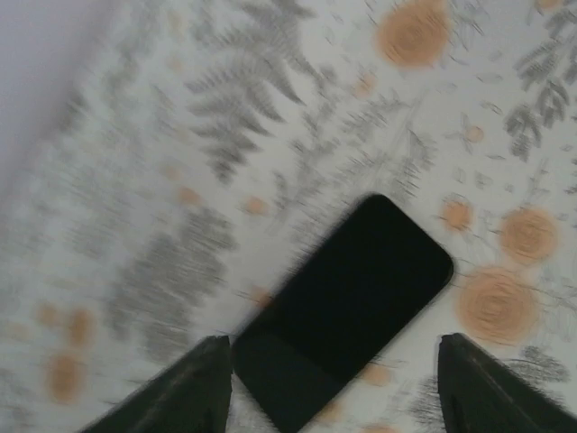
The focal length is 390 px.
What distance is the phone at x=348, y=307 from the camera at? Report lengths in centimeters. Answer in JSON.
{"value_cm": 23}
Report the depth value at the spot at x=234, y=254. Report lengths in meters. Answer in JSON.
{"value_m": 0.28}
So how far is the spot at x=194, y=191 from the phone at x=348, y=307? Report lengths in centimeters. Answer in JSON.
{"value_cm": 14}
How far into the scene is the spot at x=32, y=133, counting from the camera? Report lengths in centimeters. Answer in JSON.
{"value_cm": 37}
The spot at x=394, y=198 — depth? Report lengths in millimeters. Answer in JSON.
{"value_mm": 233}
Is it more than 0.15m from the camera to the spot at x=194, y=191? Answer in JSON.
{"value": true}
